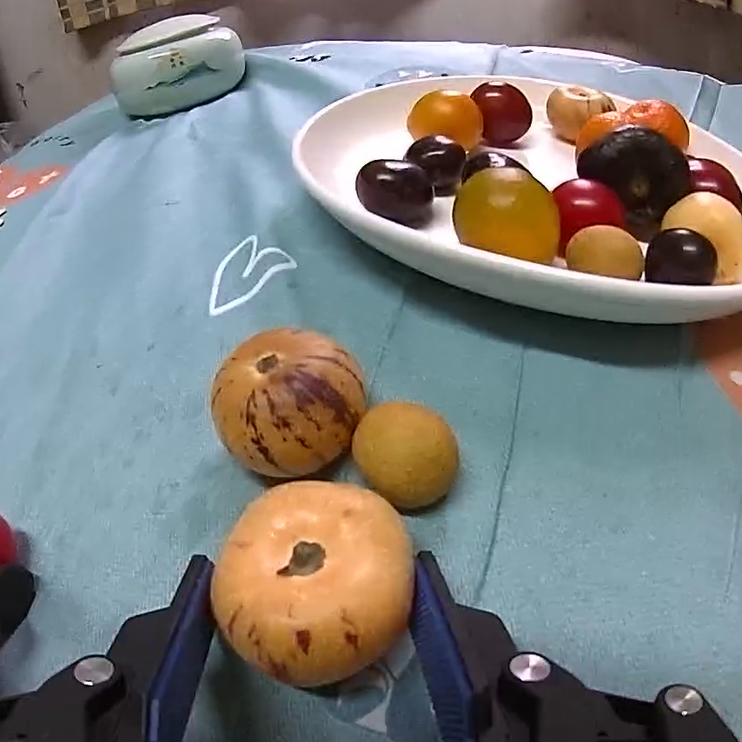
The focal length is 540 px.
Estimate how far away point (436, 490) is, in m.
0.13
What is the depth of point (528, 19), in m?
0.72
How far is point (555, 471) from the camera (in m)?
0.14
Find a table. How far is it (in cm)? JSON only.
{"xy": [624, 492], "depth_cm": 13.0}
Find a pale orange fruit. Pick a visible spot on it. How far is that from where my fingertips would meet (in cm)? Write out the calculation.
Where the fingertips would meet: pixel (318, 580), depth ≈ 12.9 cm
Pale orange fruit: pixel (313, 583), depth ≈ 10.1 cm
Ahead = object depth − fingertip depth = 10.1 − 12.9 = -2.8 cm
Right of the fingertips ≈ -0.1 cm
Down from the fingertips ≈ -0.7 cm
Distance = √(ahead² + right² + down²) = √((-2.8)² + (-0.1)² + (-0.7)²) = 2.9 cm
